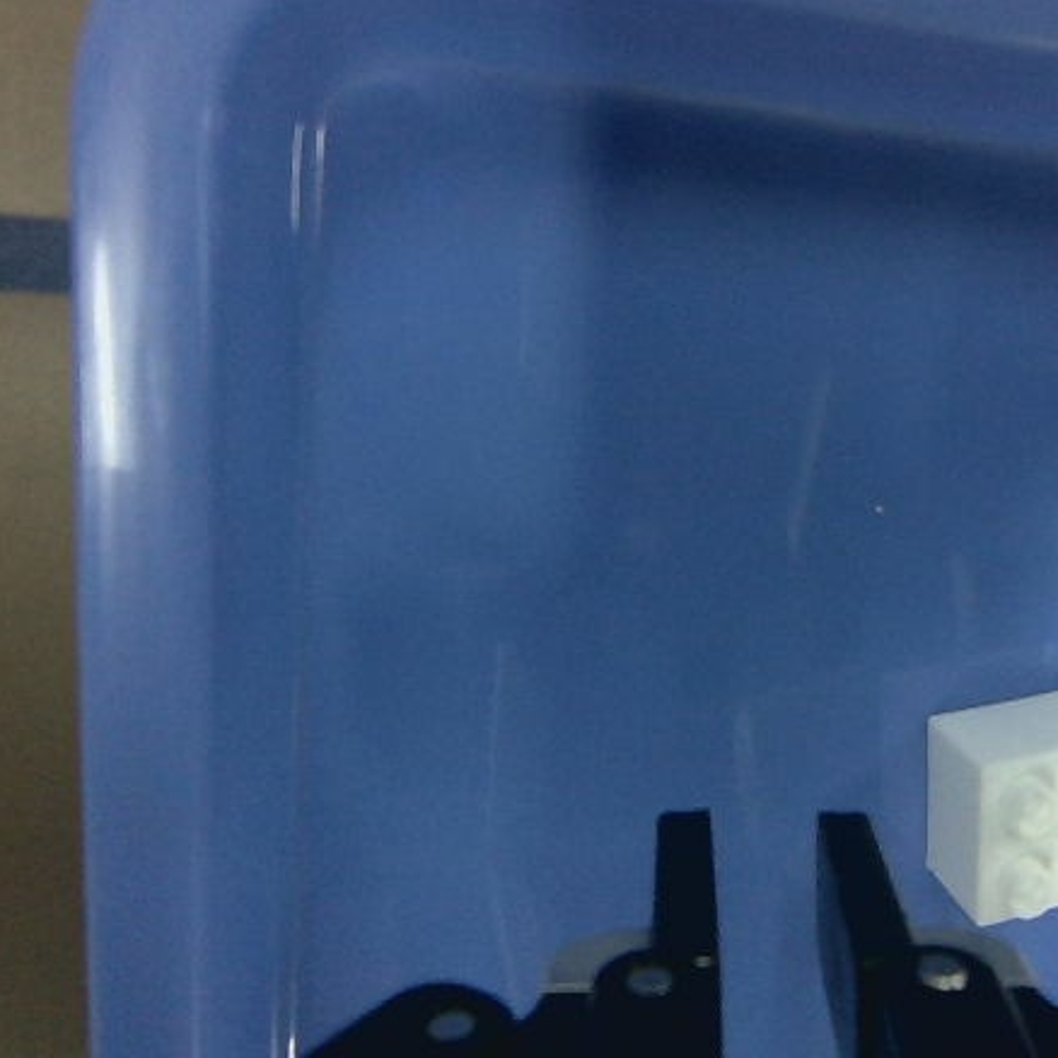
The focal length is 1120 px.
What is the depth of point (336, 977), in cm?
18.5
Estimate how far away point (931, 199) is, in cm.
17.9
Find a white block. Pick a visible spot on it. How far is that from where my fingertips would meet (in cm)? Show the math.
Where the fingertips would meet: at (764, 884), depth ≈ 16.0 cm
White block: at (1035, 779), depth ≈ 19.0 cm
Forward = object depth - fingertip depth = 19.0 - 16.0 = 3.0 cm
Right of the fingertips ≈ 4.8 cm
Down from the fingertips ≈ -0.7 cm
Straight-line distance = √(forward² + right² + down²) = √(3.0² + 4.8² + (-0.7)²) = 5.7 cm
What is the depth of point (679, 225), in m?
0.169
